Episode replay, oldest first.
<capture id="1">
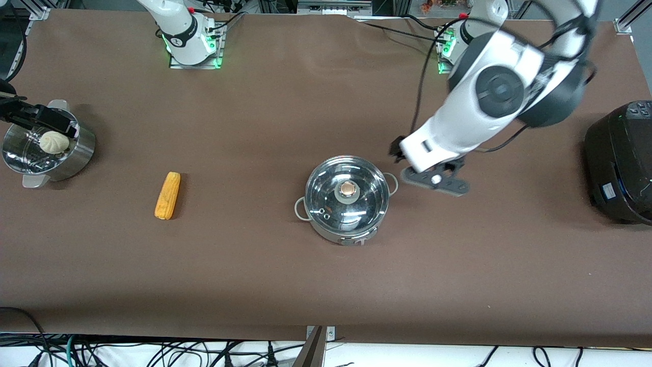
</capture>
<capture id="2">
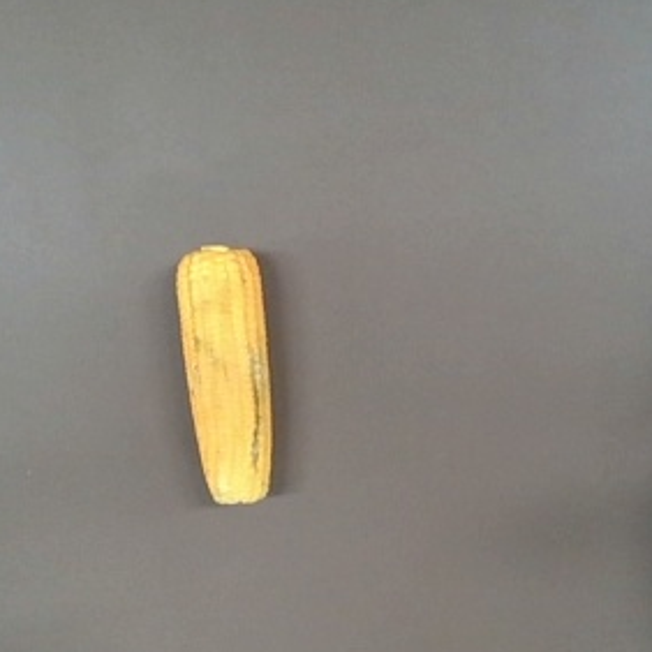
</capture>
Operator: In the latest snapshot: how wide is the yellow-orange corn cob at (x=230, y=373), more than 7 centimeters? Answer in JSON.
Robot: {"value": false}
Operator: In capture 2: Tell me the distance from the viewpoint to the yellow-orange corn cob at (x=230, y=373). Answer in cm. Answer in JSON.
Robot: {"value_cm": 52.6}
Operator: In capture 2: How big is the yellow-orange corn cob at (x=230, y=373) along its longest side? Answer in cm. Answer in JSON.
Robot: {"value_cm": 15.5}
